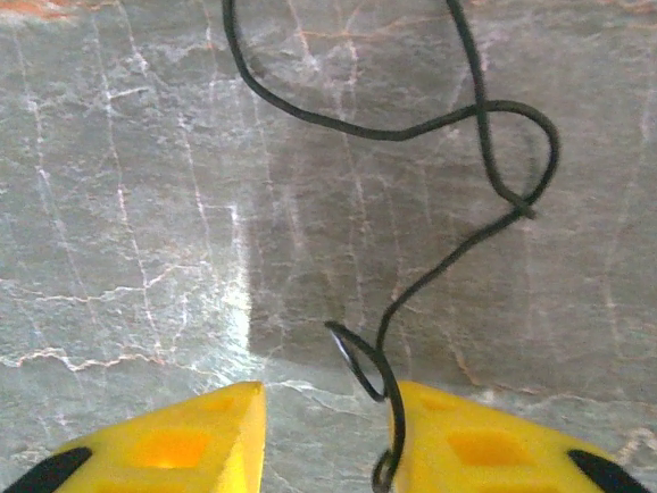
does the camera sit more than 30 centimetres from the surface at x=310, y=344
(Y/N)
N
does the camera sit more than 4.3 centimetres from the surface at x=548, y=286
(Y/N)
Y
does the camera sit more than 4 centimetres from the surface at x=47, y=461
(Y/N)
Y
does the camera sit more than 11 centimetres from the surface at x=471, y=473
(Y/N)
N
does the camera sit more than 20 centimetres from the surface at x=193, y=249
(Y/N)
N
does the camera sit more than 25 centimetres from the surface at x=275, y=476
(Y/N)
N
